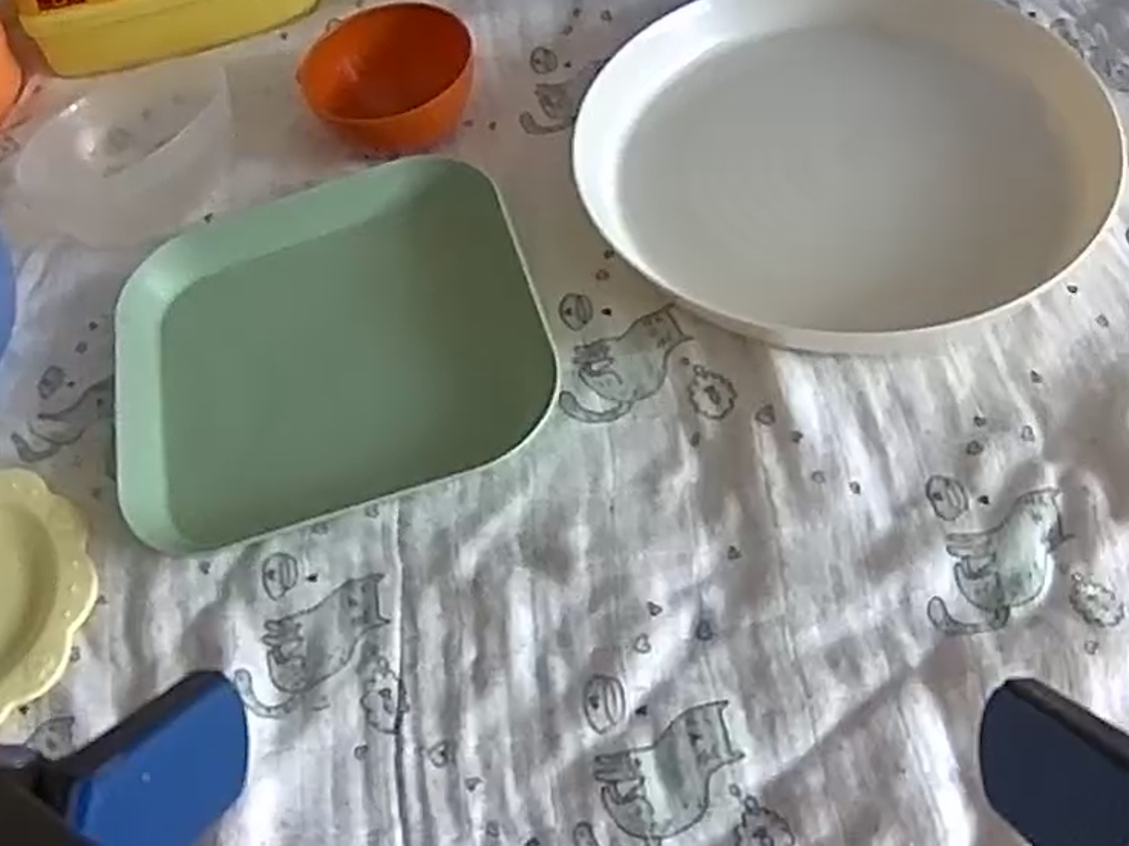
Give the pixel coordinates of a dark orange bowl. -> x=388, y=71
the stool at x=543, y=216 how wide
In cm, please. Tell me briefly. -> I can't answer that: there isn't a stool in the photo.
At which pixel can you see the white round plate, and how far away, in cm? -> x=852, y=160, 38.4 centimetres
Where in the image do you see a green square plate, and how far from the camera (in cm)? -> x=331, y=351, 36.4 centimetres
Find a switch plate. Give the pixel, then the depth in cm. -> I can't find the switch plate in this picture.
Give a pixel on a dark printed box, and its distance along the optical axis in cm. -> I can't tell, because I don't see any dark printed box.
